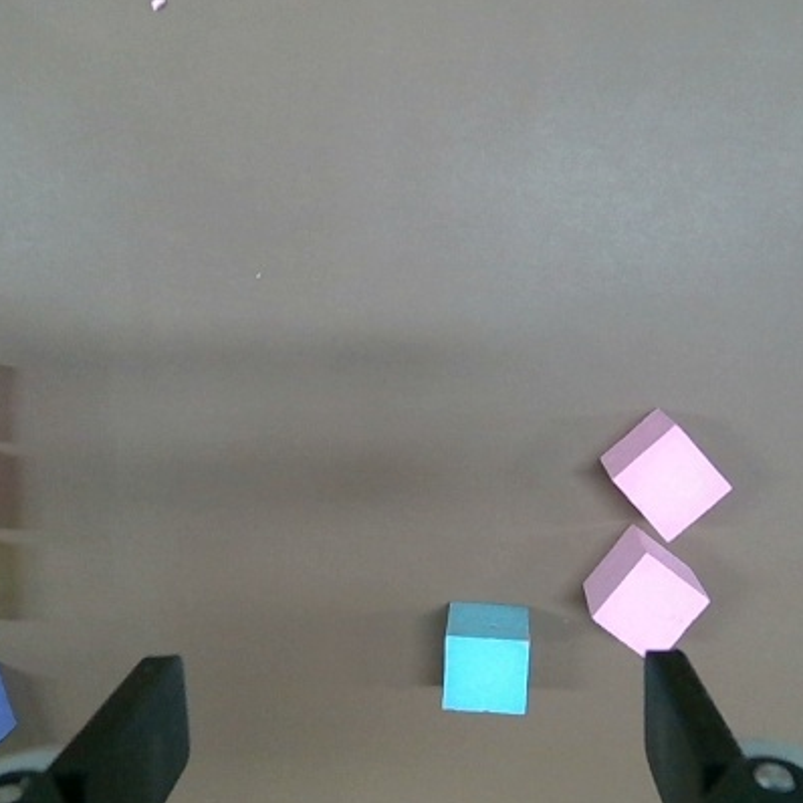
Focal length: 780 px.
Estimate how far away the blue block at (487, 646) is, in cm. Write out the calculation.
True span ~ 7.8 cm
Endpoints: (484, 710), (490, 603)
Apparent span = sqrt((490 - 484)**2 + (710 - 603)**2) = 107 px
Distance = focal length * true span / apparent span = 780 * 7.8 / 107 = 56.9 cm
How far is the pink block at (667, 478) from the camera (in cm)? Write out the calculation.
True span ~ 7.5 cm
Endpoints: (629, 434), (699, 514)
Apparent span = sqrt((699 - 629)**2 + (514 - 434)**2) = 106 px
Distance = focal length * true span / apparent span = 780 * 7.5 / 106 = 55.2 cm
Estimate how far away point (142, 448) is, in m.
0.605
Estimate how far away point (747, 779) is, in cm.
10.5
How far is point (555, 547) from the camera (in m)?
0.608
